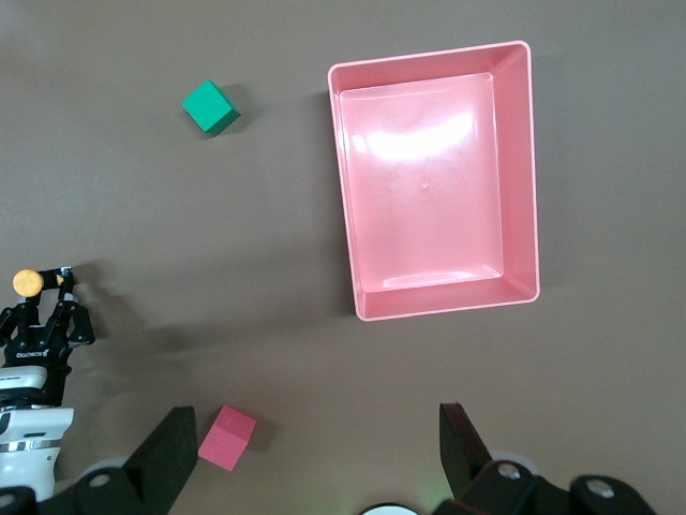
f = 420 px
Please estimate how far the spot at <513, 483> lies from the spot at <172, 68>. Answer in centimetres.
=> around 65.0 cm
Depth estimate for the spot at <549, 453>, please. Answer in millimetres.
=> around 698 mm
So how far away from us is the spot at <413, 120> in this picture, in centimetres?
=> around 59.4 cm
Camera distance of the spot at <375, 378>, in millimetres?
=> around 675 mm
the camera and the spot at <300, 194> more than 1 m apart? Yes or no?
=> no
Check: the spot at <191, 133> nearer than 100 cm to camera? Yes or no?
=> yes
